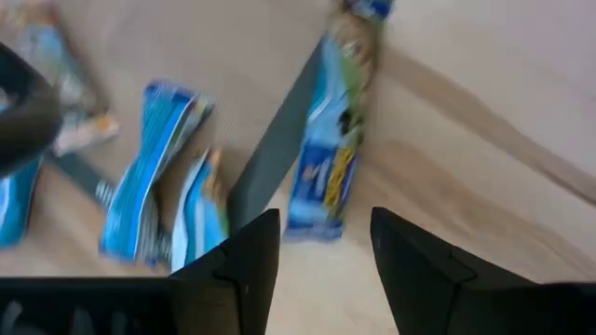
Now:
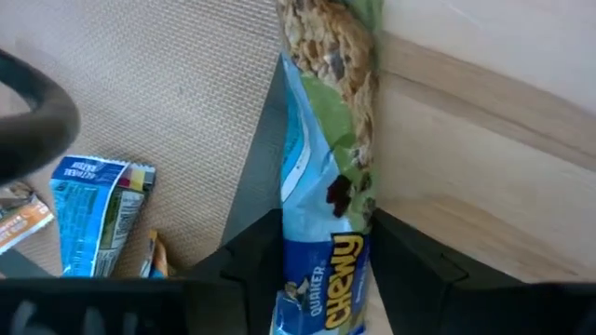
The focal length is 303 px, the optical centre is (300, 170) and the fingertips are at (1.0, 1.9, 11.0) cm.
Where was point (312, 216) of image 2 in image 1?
[326, 131]
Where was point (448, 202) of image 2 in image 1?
[401, 146]
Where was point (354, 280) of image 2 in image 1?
[343, 180]
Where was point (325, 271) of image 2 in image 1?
[328, 168]
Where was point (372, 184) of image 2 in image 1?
[363, 122]
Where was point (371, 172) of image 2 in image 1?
[364, 114]
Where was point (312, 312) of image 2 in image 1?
[316, 192]
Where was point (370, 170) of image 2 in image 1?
[363, 112]
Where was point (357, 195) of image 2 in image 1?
[353, 127]
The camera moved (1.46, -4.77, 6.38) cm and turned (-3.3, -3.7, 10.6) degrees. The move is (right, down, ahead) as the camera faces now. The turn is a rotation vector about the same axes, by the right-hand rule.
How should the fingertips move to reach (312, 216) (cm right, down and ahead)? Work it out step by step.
In image 1: (326, 131)
Lens distortion: small
With the camera's turn undone = (326, 131) rotated by (3.3, 3.7, -10.6) degrees = (337, 107)
Disparity in y = 107 - 216 = -109 px
Pixels from centre = 107 - 170 = -63 px
Depth = (focal length * move down - pixels from centre * move ahead) / disparity = (303 * (-4.77) - (-63) * 6.38) / (-109) = (-1445.31 - (-401.94)) / (-109) = -1043.37 / (-109) = 9.6 cm
Right of the camera = (x - centre x) * depth / focal length = (312 - 300) * 9.6 / 303 = 0.4 cm
Down from the camera = (y - centre y) * depth / focal length = (216 - 170) * 9.6 / 303 = 1.5 cm
From the fingertips = (right, down, depth) - fingertips = (0.4, 1.5, 9.6) - (1.0, 1.9, 11.0) = (-0.6, -0.4, -1.4) cm
Between the fingers? yes
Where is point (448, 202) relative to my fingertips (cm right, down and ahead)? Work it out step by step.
In image 1: (401, 146)
Lens distortion: small
With the camera's turn undone = (401, 146) rotated by (3.3, 3.7, -10.6) degrees = (416, 107)
Disparity in y = 107 - 202 = -95 px
Pixels from centre = 107 - 170 = -63 px
Depth = (focal length * move down - pixels from centre * move ahead) / disparity = (303 * (-4.77) - (-63) * 6.38) / (-95) = (-1445.31 - (-401.94)) / (-95) = -1043.37 / (-95) = 11.0 cm
Right of the camera = (x - centre x) * depth / focal length = (448 - 300) * 11.0 / 303 = 5.4 cm
Down from the camera = (y - centre y) * depth / focal length = (202 - 170) * 11.0 / 303 = 1.2 cm
From the fingertips = (right, down, depth) - fingertips = (5.4, 1.2, 11.0) - (1.0, 1.9, 11.0) = (4.4, -0.7, 0.0) cm
Between the fingers? maybe
